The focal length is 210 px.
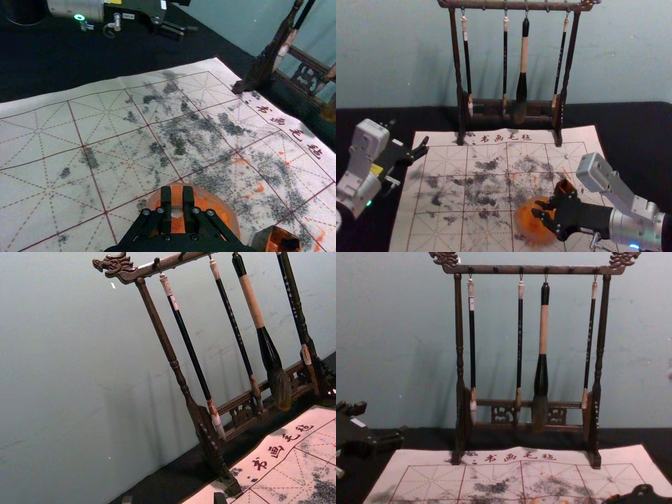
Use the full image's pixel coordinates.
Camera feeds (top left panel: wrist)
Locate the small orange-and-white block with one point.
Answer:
(176, 195)

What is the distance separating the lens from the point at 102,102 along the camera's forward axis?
350 mm

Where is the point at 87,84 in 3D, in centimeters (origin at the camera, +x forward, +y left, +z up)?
(37.8, 14.5, 7.6)

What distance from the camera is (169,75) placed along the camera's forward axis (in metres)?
0.431

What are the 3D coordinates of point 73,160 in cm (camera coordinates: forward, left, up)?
(26.8, 12.2, -4.6)

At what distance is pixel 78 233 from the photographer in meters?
0.213

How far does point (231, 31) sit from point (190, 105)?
33.4 cm

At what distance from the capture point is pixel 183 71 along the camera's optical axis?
1.461 feet

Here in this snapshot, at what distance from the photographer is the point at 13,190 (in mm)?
235

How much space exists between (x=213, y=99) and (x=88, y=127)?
229 millimetres

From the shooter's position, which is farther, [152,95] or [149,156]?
[152,95]

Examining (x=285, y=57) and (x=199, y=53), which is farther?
(x=199, y=53)

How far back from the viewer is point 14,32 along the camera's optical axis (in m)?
0.471

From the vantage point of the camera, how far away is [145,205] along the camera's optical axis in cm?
24.0

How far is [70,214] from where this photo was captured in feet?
0.735

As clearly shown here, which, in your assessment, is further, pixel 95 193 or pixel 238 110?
pixel 238 110

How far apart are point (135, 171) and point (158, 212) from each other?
143 mm

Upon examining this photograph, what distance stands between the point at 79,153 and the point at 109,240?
12.0 cm
